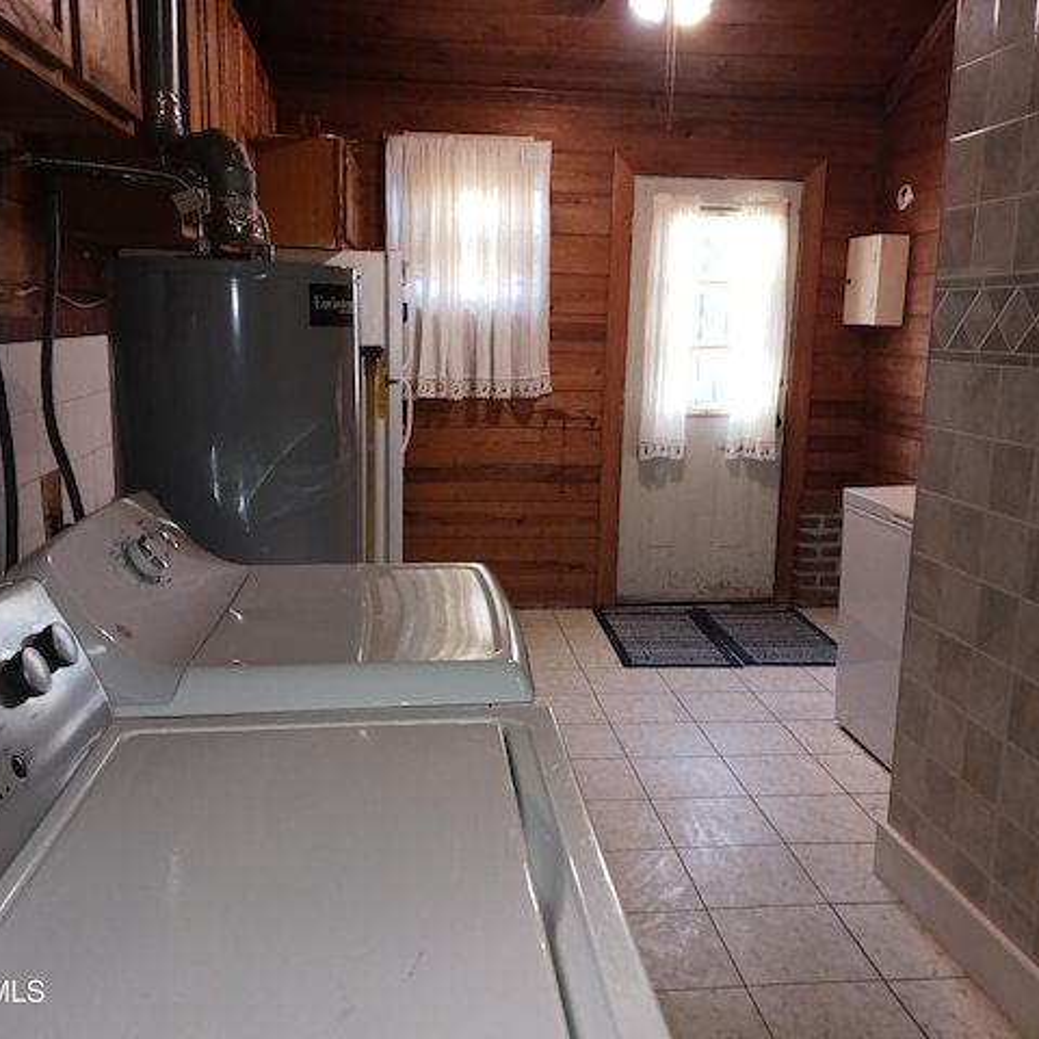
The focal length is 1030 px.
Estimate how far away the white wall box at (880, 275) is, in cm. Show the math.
Endpoints: (880, 233), (872, 327)
Actual span ≈ 39.3 cm
Apparent span = √((880 − 872)² + (327 − 233)²) = 94 px
Depth = focal length × actual span ÷ apparent span = 1030 × 39.3 ÷ 94 = 430.6 cm
